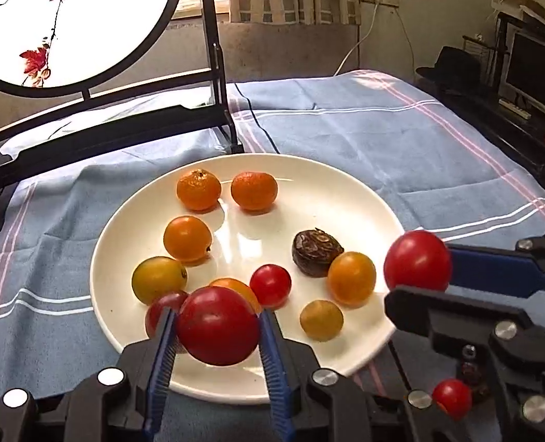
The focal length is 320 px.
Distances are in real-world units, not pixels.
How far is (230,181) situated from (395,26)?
1.18 m

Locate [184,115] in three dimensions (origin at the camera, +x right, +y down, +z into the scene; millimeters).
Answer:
(-114, -143, 398)

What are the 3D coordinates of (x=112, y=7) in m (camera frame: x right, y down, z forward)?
(-0.172, -0.257, 0.276)

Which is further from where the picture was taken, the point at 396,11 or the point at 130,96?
the point at 396,11

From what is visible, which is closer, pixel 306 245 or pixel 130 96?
pixel 306 245

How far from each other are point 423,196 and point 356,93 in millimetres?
329

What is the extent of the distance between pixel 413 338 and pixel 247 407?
0.13 meters

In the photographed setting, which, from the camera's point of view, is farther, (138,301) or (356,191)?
(356,191)

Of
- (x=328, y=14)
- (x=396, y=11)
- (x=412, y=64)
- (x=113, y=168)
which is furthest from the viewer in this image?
(x=412, y=64)

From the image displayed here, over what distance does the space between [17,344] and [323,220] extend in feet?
0.95

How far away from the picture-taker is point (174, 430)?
16.0 cm

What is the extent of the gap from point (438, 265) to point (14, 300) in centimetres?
31.9

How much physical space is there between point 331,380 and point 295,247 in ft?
0.56

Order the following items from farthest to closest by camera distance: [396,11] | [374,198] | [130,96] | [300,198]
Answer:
[396,11] > [130,96] > [300,198] > [374,198]

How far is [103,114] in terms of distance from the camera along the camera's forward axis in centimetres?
51.5

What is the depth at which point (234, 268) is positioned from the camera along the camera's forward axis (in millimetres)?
258

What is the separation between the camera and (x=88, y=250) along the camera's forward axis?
27.6cm

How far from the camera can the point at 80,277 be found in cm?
25.0

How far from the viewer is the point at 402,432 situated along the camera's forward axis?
63 mm

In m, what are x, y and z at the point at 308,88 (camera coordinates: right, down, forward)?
(0.080, -0.265, 0.603)

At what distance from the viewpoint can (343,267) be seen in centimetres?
21.8

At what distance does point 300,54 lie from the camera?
105.2 cm

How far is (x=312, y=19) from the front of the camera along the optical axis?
2.762 feet
